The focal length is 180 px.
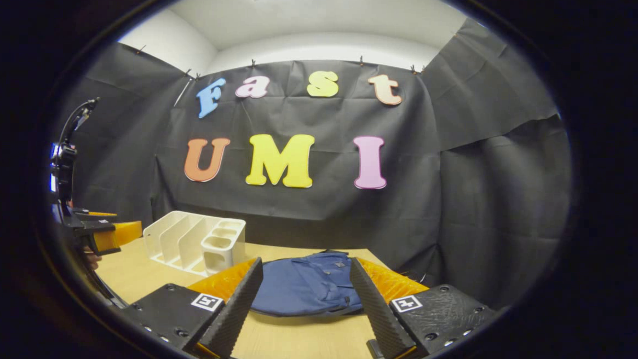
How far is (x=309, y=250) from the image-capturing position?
810mm

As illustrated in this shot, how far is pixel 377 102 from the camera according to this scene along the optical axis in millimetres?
910

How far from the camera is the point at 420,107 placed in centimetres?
85.2

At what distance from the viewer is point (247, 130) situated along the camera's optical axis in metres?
0.91

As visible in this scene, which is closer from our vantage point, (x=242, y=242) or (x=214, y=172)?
(x=242, y=242)

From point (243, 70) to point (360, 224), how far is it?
4.733 ft

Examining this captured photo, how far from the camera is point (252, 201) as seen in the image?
2.774ft

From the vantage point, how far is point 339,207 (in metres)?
0.84

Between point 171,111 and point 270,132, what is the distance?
0.97 meters

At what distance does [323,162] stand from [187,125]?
1002 mm

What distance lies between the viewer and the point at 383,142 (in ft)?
2.79

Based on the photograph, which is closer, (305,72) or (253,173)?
(253,173)

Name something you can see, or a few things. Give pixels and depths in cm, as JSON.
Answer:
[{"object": "schoolbag", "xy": [308, 284], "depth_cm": 41.0}, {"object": "bookshelf", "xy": [193, 245], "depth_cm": 44.1}]

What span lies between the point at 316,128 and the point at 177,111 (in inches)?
44.65

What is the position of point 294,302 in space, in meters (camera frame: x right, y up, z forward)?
(-0.054, -0.338, 0.315)

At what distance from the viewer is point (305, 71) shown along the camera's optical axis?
976 millimetres

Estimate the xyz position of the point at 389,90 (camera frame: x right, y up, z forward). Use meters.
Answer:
(0.457, 0.643, 0.905)

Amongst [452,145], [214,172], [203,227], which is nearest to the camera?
[203,227]
